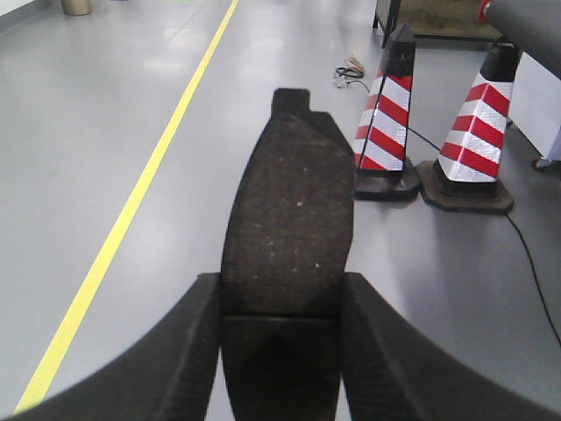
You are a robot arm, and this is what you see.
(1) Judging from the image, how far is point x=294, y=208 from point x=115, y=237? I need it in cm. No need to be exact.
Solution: around 155 centimetres
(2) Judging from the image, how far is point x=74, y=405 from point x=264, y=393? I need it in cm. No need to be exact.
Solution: around 8 centimetres
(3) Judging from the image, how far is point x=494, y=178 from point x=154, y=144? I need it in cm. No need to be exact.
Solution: around 153 centimetres
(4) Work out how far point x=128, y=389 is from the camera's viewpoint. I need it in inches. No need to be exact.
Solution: around 3 inches
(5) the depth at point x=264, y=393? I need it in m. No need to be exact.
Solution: around 0.13 metres
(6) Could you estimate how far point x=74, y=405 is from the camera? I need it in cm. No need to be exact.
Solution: around 7 centimetres
